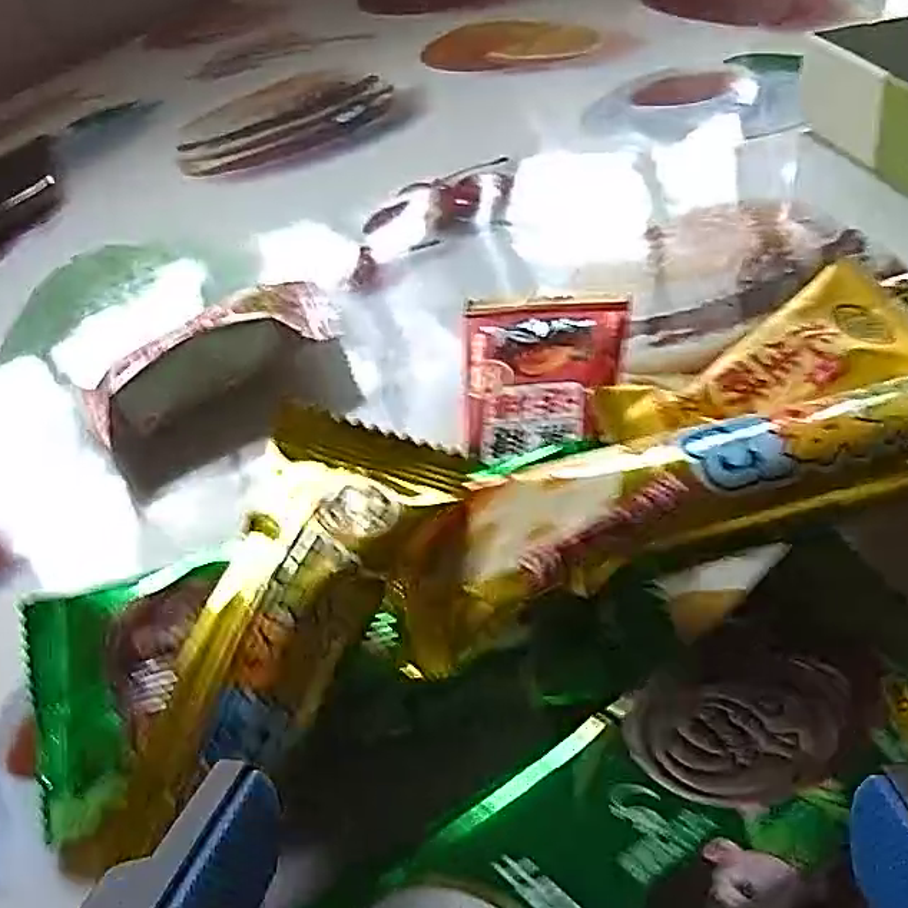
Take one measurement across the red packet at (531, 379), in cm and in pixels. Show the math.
Actual size ≈ 3.3 cm
Edge pixels: (465, 381), (617, 377)
Size in the image = √((617 - 465)² + (381 - 377)²) = 152 px
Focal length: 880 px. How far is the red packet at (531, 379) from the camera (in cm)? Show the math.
Depth = focal length · actual size / size in the image = 880 · 3.3 / 152 = 19.1 cm
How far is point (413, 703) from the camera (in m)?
0.147
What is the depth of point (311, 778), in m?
0.152
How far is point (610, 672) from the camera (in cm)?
15.1
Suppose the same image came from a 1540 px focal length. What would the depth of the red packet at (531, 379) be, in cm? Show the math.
Depth = focal length · actual size / size in the image = 1540 · 3.3 / 152 = 33.4 cm
